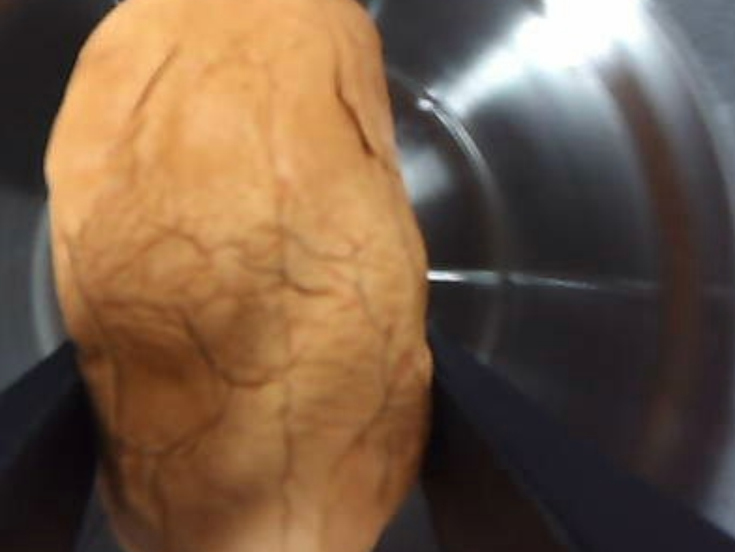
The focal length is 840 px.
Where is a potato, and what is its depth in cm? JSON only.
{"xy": [239, 267], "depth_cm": 9.6}
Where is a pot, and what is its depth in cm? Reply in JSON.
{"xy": [576, 171], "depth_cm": 16.7}
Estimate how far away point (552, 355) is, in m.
0.176
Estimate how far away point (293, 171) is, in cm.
9.8
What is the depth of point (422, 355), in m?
0.104
